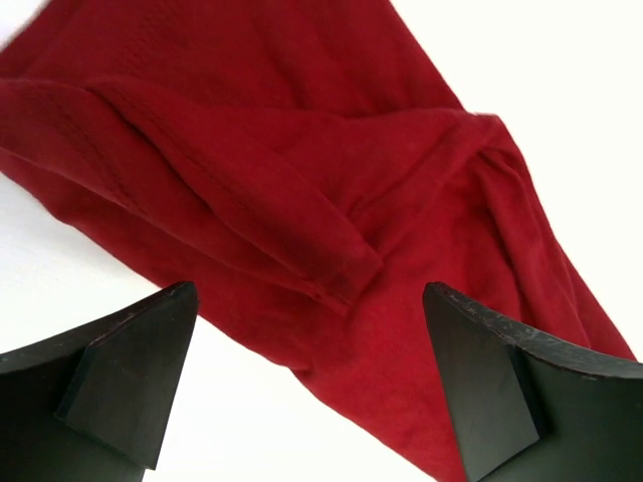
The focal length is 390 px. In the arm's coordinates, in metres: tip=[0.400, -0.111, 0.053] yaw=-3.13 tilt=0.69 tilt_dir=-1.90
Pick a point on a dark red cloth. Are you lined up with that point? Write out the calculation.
Dark red cloth: at (277, 155)
Going straight down, the gripper lands at: (303, 281)
Offset right in the picture ≈ -0.008 m
Offset up in the picture ≈ 0.050 m
Picture right, in the arm's axes = (cos(yaw), sin(yaw)) = (cos(-3.13), sin(-3.13)) = (-1.000, -0.012)
Picture up, in the arm's axes = (-sin(yaw), cos(yaw)) = (0.012, -1.000)
Move = offset right · picture right + offset up · picture up = -0.008 · (-1.000, -0.012) + 0.050 · (0.012, -1.000) = (0.009, -0.050) m
Target = tip + move = (0.400, -0.111) + (0.009, -0.050) = (0.409, -0.161) m
Distance to move = √(0.009² + (-0.050)²) = 0.051 m
Lined up (within 0.02 m)? 0.051 ≥ 0.02, so no
